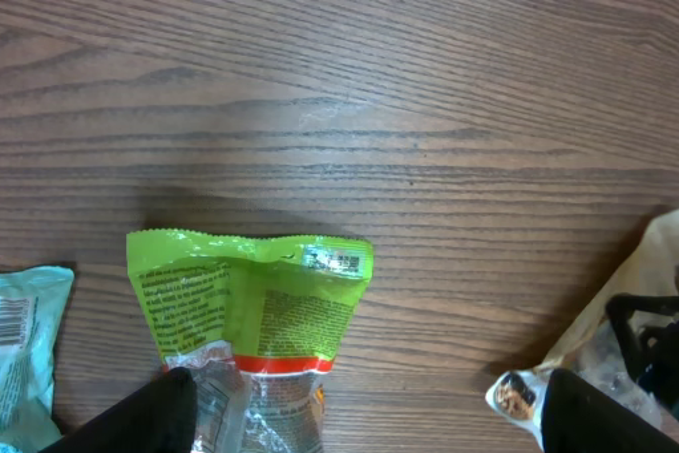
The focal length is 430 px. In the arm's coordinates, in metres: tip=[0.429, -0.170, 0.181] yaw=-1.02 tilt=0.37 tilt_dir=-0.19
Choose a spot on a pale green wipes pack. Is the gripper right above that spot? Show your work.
Pale green wipes pack: pixel (0, 310)
Where the gripper would land: (289, 243)
Offset right in the image ≈ -0.150 m
Offset up in the image ≈ -0.028 m
Image right, in the arm's axes = (cos(yaw), sin(yaw)) = (cos(-1.02), sin(-1.02)) = (0.523, -0.852)
Image up, in the arm's axes = (-sin(yaw), cos(yaw)) = (0.852, 0.523)
Move = offset right × image right + offset up × image up = -0.150 × (0.523, -0.852) + (-0.028) × (0.852, 0.523) = (-0.102, 0.113) m
Target = tip + move = (0.429, -0.170) + (-0.102, 0.113) = (0.327, -0.057) m
Length of the move = √((-0.102)² + 0.113²) = 0.152 m
Lined up (within 0.02 m)? 0.152 ≥ 0.02, so no
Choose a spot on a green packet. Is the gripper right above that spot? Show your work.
Green packet: pixel (249, 299)
Where the gripper would land: (289, 243)
Offset right in the image ≈ -0.024 m
Offset up in the image ≈ -0.028 m
Image right, in the arm's axes = (cos(yaw), sin(yaw)) = (cos(-1.02), sin(-1.02)) = (0.523, -0.852)
Image up, in the arm's axes = (-sin(yaw), cos(yaw)) = (0.852, 0.523)
Move = offset right × image right + offset up × image up = -0.024 × (0.523, -0.852) + (-0.028) × (0.852, 0.523) = (-0.036, 0.006) m
Target = tip + move = (0.429, -0.170) + (-0.036, 0.006) = (0.393, -0.164) m
Length of the move = √((-0.036)² + 0.006²) = 0.036 m
Lined up (within 0.02 m)? 0.036 ≥ 0.02, so no
